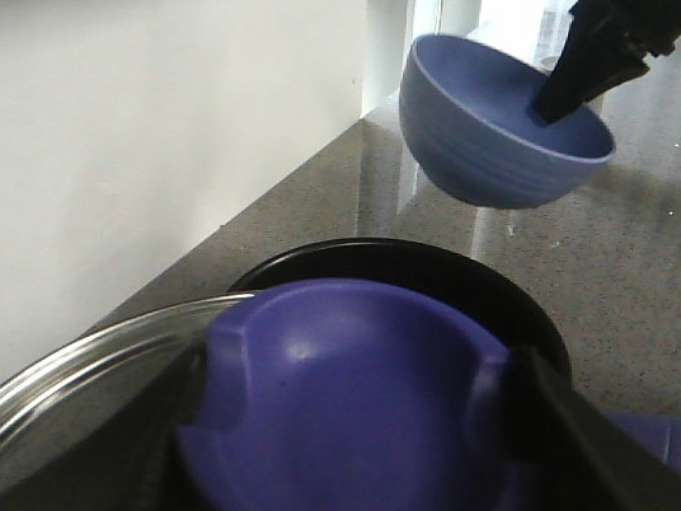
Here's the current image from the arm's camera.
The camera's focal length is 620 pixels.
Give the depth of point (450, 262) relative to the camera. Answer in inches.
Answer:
Approx. 14.4 in
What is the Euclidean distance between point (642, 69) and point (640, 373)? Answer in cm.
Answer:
Approx. 23.2 cm
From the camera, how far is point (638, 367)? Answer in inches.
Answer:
Approx. 19.5 in
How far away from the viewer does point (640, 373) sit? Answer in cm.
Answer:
Approx. 49.1 cm
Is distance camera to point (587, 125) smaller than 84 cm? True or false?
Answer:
True
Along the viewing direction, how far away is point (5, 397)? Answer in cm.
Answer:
Approx. 27.2 cm
